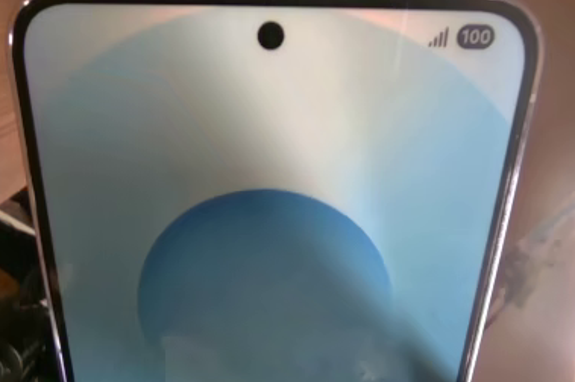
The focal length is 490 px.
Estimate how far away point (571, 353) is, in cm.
208.0
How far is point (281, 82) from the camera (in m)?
0.065
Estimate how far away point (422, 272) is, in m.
0.076
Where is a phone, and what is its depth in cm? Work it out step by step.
Position in the image: (273, 131)
Edges: (43, 254), (496, 254)
Span in pixels = 496 − 43 = 453 px
Physical span ≈ 6.9 cm
Distance from the camera = focal length × physical span / span in pixels = 490 × 6.9 / 453 = 7.5 cm
